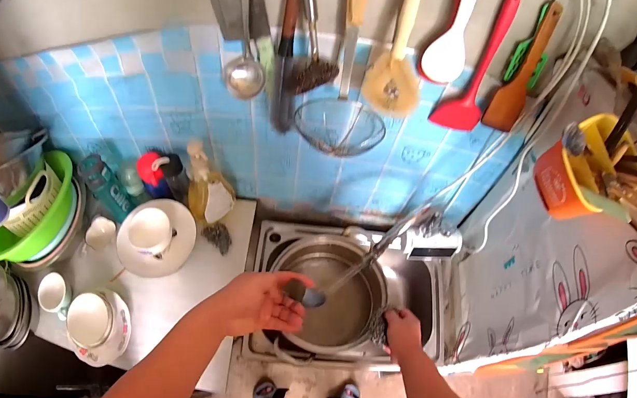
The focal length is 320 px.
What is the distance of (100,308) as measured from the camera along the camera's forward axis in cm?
55.4

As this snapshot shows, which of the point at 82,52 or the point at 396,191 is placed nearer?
the point at 82,52

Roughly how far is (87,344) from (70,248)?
0.271 meters

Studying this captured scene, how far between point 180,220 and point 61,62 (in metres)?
0.460

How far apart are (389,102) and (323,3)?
0.607 ft

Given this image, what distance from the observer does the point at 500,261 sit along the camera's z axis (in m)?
0.644

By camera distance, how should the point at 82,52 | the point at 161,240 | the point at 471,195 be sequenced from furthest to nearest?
the point at 471,195, the point at 161,240, the point at 82,52

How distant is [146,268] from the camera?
63.7cm

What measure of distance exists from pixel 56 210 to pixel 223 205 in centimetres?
42.4

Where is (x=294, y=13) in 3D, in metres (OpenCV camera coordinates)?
(-0.029, -0.267, 0.401)

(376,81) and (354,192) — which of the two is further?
(354,192)

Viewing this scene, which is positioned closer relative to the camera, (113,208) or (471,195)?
(113,208)

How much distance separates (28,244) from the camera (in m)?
0.478

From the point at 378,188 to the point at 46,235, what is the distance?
81.9 centimetres

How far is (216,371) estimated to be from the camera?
4.086 feet

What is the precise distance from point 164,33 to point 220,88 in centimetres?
15.3

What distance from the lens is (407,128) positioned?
2.061 ft

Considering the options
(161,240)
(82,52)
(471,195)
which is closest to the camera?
(82,52)

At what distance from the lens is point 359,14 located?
15.34 inches

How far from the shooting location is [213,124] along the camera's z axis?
2.089 feet

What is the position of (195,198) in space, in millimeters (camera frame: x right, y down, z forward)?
(-295, -5, 725)

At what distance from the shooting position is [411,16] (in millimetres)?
368

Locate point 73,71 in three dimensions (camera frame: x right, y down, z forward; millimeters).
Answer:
(-492, -276, 472)
